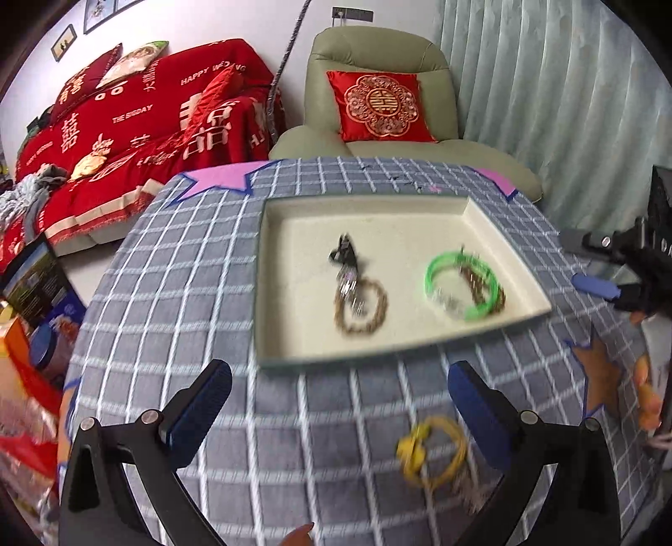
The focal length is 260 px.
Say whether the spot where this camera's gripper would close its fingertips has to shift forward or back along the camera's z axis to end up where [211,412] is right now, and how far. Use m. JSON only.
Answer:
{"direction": "back", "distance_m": 0.051}

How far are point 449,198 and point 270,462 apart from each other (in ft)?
1.22

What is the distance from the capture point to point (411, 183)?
1.360 feet

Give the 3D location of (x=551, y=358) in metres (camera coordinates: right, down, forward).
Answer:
(0.225, 0.076, 0.198)

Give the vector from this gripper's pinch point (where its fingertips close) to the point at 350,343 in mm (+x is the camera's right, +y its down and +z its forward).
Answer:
(10, 11, 78)

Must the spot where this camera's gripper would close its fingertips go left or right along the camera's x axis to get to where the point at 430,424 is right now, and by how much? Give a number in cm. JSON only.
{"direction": "right", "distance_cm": 6.8}

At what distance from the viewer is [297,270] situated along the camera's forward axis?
0.26 meters

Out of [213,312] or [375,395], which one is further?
[213,312]

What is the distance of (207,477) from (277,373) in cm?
10.2

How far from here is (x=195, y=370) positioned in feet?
0.60

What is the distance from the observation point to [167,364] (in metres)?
0.18

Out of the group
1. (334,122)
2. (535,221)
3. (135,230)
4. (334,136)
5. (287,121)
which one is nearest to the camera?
(135,230)

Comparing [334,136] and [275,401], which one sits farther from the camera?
[334,136]

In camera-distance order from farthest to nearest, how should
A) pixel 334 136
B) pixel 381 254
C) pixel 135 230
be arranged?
pixel 334 136, pixel 135 230, pixel 381 254

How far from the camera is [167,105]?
0.94 metres

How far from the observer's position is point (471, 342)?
0.20 metres

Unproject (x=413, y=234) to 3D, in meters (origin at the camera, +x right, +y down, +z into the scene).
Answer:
(0.093, -0.065, 0.309)

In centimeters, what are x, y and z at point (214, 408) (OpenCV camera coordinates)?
(-4.7, 4.6, 8.3)

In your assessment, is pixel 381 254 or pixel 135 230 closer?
pixel 381 254

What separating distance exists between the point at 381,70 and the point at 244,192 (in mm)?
1080

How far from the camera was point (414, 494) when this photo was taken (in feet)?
0.43

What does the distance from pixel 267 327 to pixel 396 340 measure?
108 millimetres

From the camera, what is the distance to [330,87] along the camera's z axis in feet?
2.89

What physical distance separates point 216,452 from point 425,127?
1.21 metres

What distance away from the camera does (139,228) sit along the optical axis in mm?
308

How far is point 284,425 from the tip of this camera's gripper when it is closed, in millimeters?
81

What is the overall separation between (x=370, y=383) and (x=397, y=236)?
0.18 m
